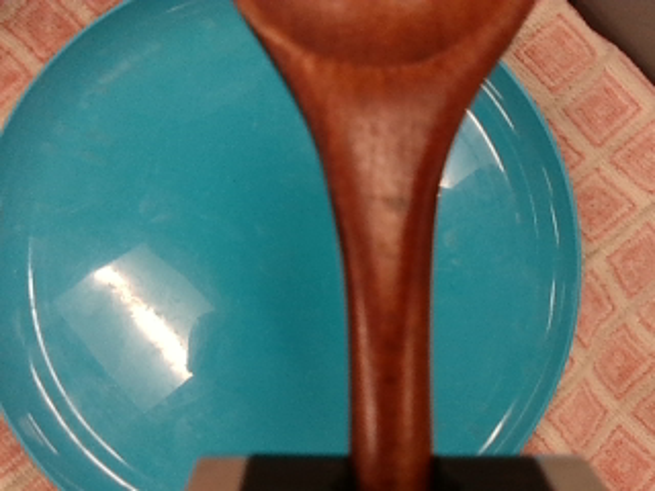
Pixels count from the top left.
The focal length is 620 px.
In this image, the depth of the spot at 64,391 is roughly 18.4 cm.
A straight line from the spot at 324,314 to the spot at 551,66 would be 10.0 cm long.
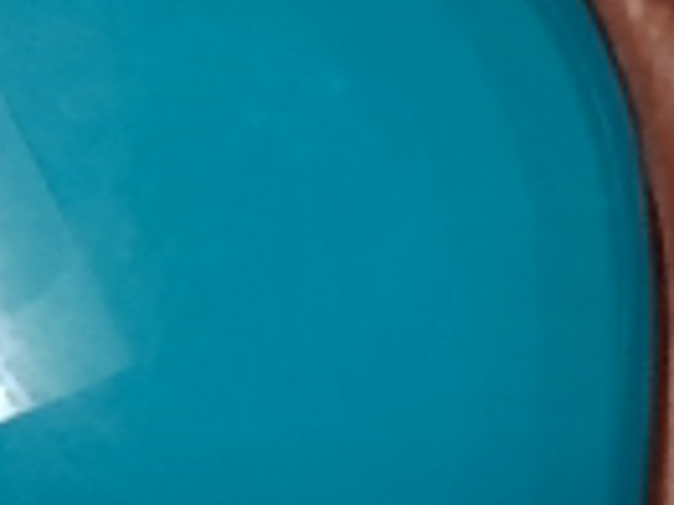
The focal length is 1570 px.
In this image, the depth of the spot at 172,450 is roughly 12.0 cm.
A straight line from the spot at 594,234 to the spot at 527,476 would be 1.9 cm long.
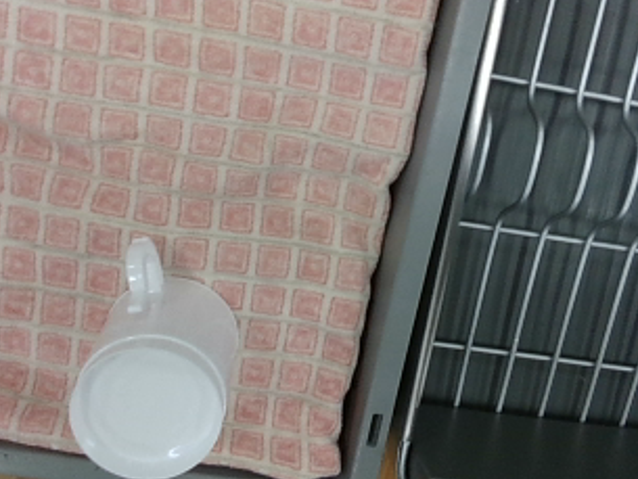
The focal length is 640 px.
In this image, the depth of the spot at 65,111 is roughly 32.9 cm.
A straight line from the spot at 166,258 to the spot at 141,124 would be 7.1 cm long.
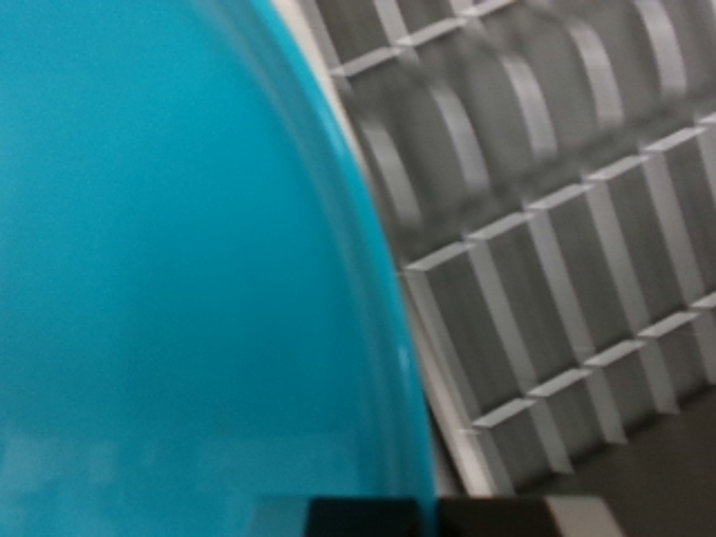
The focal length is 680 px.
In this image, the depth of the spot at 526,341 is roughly 33.8 cm.
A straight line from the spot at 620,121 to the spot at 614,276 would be 7.6 cm long.
